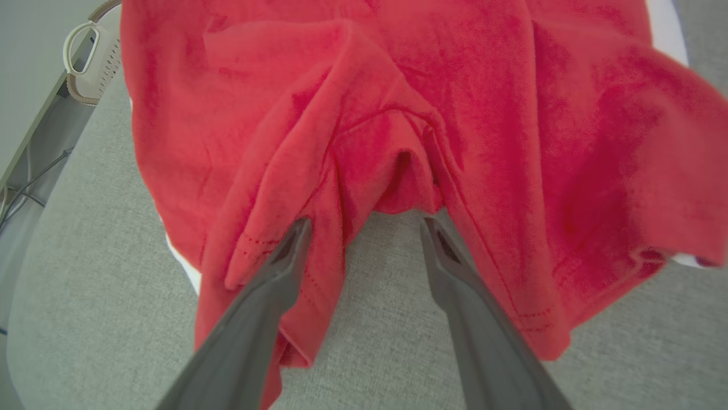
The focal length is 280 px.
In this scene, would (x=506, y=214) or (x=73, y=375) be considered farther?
(x=73, y=375)

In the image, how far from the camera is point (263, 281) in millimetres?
75

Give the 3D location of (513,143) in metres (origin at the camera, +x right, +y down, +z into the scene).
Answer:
(0.057, -0.019, 0.103)

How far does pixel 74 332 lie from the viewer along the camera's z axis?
0.156 metres

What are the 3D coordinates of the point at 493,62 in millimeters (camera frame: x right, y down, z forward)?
(52, -52, 108)

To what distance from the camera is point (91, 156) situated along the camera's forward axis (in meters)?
0.177

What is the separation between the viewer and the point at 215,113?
12.6 centimetres

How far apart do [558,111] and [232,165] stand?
134 millimetres

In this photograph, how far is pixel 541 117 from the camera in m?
0.106

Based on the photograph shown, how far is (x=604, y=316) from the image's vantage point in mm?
99

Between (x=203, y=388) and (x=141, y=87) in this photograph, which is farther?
(x=141, y=87)

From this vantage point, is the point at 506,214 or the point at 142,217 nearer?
the point at 506,214

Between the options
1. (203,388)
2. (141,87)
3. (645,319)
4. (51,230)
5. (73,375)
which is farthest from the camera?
(51,230)

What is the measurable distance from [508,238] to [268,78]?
11.8cm

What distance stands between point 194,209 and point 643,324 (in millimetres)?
185

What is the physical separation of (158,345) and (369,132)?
0.497 ft

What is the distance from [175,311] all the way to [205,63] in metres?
0.125

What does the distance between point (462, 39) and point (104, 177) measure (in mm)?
220

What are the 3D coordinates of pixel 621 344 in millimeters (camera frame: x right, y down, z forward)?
(95, 55, 96)

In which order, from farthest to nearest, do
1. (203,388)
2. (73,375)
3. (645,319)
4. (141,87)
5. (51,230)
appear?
(51,230)
(73,375)
(141,87)
(645,319)
(203,388)

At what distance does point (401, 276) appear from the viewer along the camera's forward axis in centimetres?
11.8

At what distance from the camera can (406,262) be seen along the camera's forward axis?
119mm

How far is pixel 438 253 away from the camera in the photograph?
8.3 centimetres
